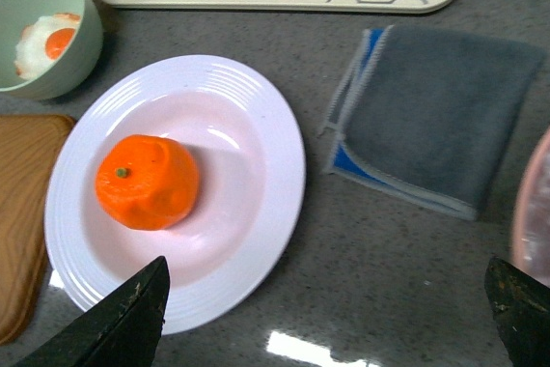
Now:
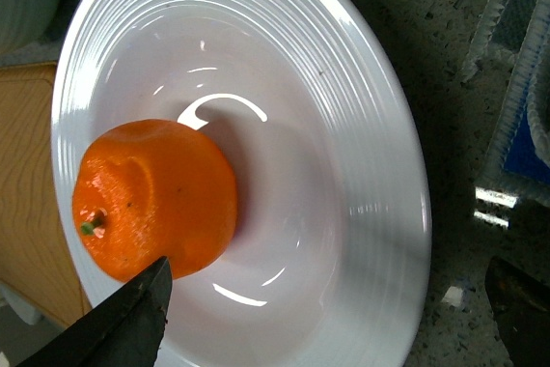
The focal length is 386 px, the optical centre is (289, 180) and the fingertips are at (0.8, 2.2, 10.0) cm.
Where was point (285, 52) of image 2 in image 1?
[244, 110]
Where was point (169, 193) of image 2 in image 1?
[174, 163]
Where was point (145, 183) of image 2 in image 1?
[164, 154]
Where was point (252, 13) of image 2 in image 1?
[232, 95]
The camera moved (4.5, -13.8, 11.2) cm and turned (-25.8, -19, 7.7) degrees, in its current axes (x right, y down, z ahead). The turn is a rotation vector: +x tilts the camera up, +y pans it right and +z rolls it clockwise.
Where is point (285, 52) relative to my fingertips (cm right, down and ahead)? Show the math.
Match in image 1: (244, 110)
Lens distortion: small
With the camera's turn undone = (244, 110) rotated by (25.8, 19, -7.7) degrees = (355, -106)
Disparity in y = -106 - 52 = -158 px
Pixels from centre = -106 - 180 = -286 px
Depth = (focal length * move down - pixels from centre * move ahead) / disparity = (386 * (-13.8) - (-286) * 11.2) / (-158) = (-5326.8 - (-3203.2)) / (-158) = -2123.6 / (-158) = 13.4 cm
Right of the camera = (x - centre x) * depth / focal length = (285 - 289) * 13.4 / 386 = -0.1 cm
Down from the camera = (y - centre y) * depth / focal length = (52 - 180) * 13.4 / 386 = -4.4 cm
From the fingertips = (right, down, depth) - fingertips = (-0.1, -4.4, 13.4) - (0.8, 2.2, 10.0) = (-0.9, -6.6, 3.4) cm
If I closed now, would that point be between the fingertips? no
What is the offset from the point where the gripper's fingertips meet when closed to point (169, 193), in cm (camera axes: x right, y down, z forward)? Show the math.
Match in image 1: (174, 163)
Lens distortion: small
With the camera's turn undone = (174, 163) rotated by (25.8, 19, -7.7) degrees = (287, -15)
Disparity in y = -15 - 193 = -208 px
Pixels from centre = -15 - 180 = -195 px
Depth = (focal length * move down - pixels from centre * move ahead) / disparity = (386 * (-13.8) - (-195) * 11.2) / (-208) = (-5326.8 - (-2184)) / (-208) = -3142.8 / (-208) = 15.1 cm
Right of the camera = (x - centre x) * depth / focal length = (169 - 289) * 15.1 / 386 = -4.7 cm
Down from the camera = (y - centre y) * depth / focal length = (193 - 180) * 15.1 / 386 = 0.5 cm
From the fingertips = (right, down, depth) - fingertips = (-4.7, 0.5, 15.1) - (0.8, 2.2, 10.0) = (-5.5, -1.7, 5.1) cm
If I closed now, would that point be between the fingertips? no
